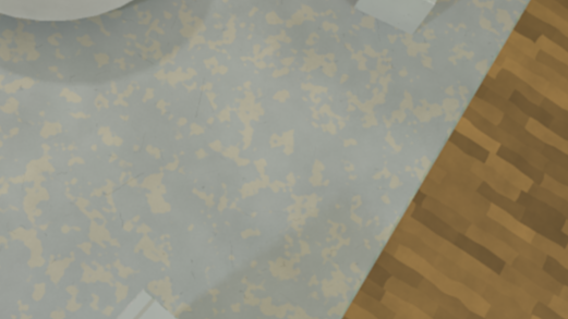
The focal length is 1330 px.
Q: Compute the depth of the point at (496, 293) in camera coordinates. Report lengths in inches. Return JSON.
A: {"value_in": 62.6}
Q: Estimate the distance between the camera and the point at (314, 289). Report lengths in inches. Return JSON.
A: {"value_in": 30.9}
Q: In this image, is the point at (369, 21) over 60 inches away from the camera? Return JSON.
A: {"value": false}
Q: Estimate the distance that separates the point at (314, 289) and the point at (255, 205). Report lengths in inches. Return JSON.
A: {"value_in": 2.4}
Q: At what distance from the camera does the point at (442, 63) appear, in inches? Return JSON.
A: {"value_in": 34.3}
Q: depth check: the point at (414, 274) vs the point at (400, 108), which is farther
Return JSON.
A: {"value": "point at (414, 274)"}
